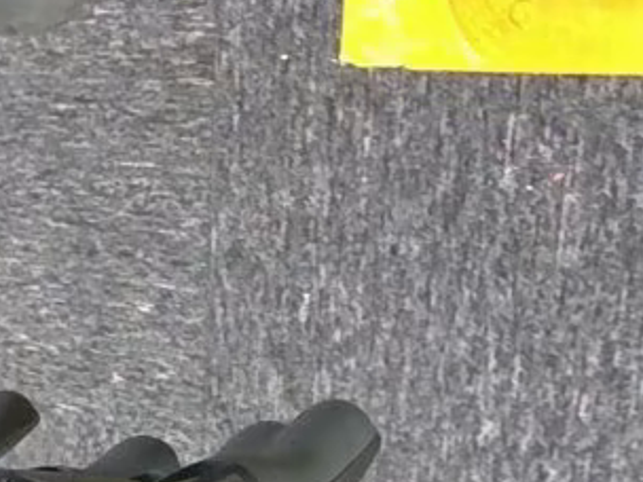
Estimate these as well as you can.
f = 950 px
the grey carpet at (605, 438) depth (from camera): 0.481 metres
real distance the grey carpet at (605, 438) to point (424, 100): 0.187 metres
point (45, 161) camera depth: 0.595 metres
real distance point (259, 3) to point (360, 1): 0.058 metres
